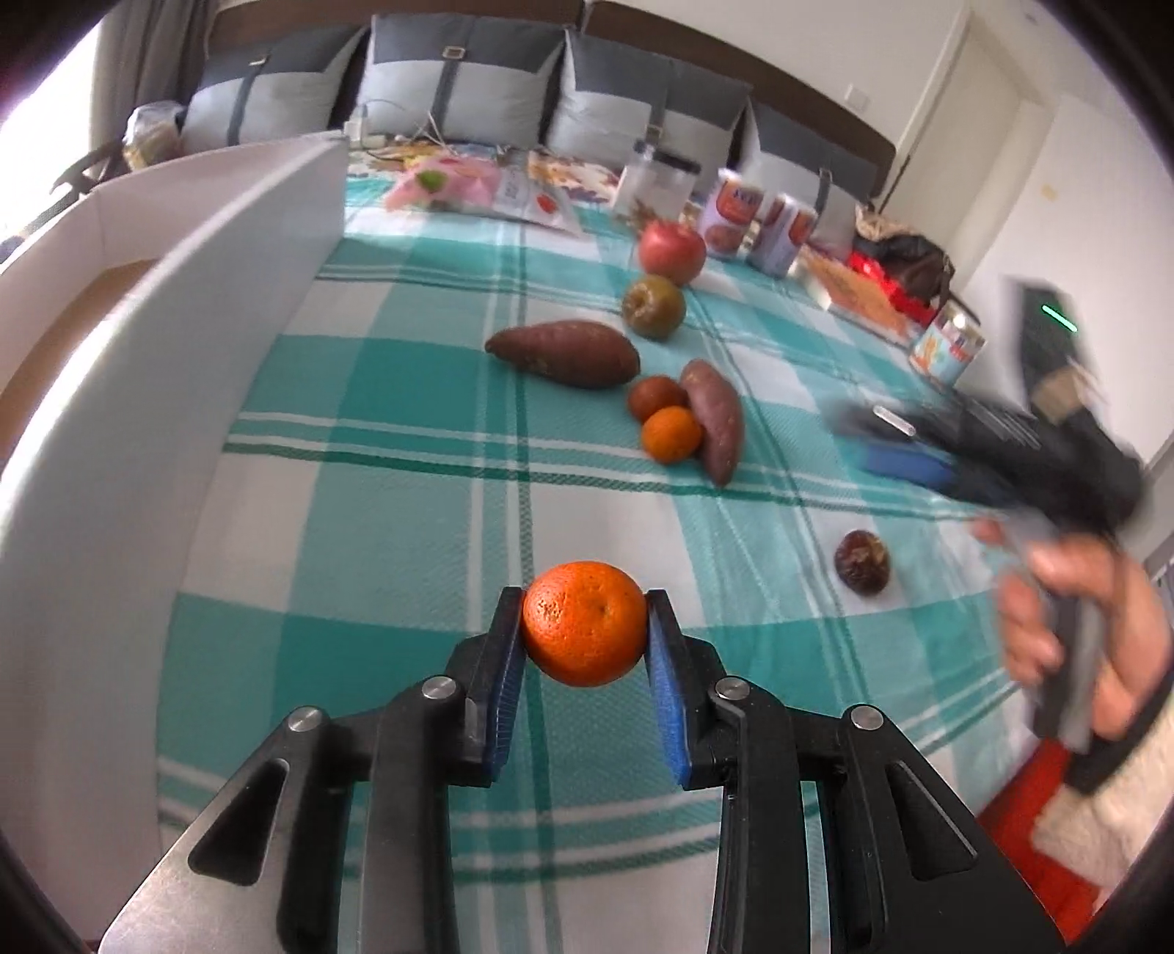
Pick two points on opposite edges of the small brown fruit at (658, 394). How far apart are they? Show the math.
Real size ≈ 3.2 cm
Endpoints: (628, 406), (680, 386)
Size in the image = sqrt((680 - 628)^2 + (406 - 386)^2) = 56 px
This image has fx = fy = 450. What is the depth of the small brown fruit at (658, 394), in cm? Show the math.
Distance from the camera = focal length * real size / size in the image = 450 * 3.2 / 56 = 25.7 cm
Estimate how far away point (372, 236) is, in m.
0.328
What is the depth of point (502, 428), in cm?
22.9
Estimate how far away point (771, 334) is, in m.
0.403
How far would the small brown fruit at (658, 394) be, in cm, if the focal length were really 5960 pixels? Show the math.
Distance from the camera = focal length * real size / size in the image = 5960 * 3.2 / 56 = 340.6 cm
